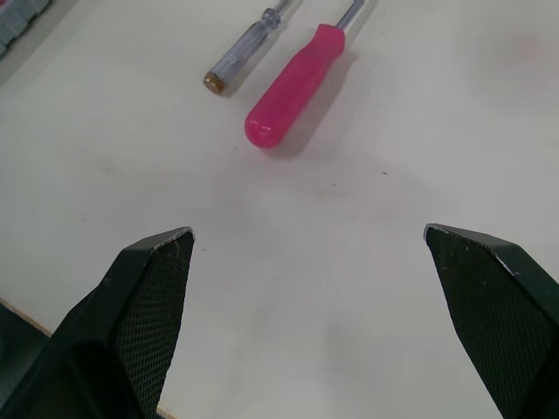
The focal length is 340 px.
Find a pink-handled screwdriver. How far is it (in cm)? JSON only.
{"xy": [274, 113], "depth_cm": 18.4}
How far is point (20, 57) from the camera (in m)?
0.240
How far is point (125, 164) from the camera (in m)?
0.198
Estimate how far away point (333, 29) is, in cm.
20.7
